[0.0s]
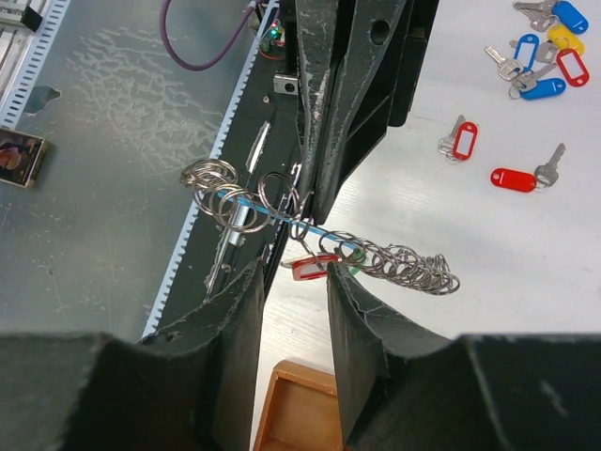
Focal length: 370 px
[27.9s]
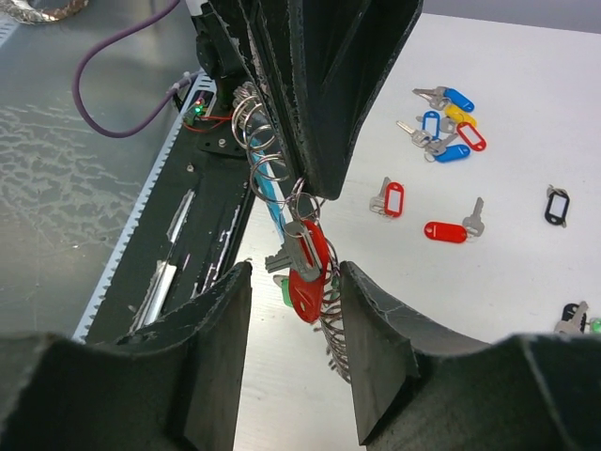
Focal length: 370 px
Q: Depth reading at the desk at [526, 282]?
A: The depth is 40 centimetres.
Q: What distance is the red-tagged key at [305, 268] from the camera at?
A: 15 centimetres, roughly.
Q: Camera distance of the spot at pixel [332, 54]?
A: Its depth is about 12 centimetres.
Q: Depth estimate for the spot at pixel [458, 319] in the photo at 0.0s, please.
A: Estimated at 41 centimetres.
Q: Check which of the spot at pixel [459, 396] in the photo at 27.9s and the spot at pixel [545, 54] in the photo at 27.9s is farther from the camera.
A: The spot at pixel [545, 54] in the photo at 27.9s is further.
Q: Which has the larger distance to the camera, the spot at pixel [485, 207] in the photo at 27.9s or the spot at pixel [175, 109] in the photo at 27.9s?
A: the spot at pixel [175, 109] in the photo at 27.9s
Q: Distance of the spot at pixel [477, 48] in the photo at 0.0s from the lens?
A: 45 centimetres from the camera.
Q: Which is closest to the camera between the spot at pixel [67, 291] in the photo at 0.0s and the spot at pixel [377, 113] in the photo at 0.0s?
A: The spot at pixel [377, 113] in the photo at 0.0s is in front.
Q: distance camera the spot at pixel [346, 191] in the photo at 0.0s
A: Maybe 46 centimetres.
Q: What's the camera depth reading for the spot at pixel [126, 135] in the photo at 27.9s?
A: Somewhere near 45 centimetres.
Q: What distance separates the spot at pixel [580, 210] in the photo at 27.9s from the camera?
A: The camera is 43 centimetres from the spot at pixel [580, 210] in the photo at 27.9s.
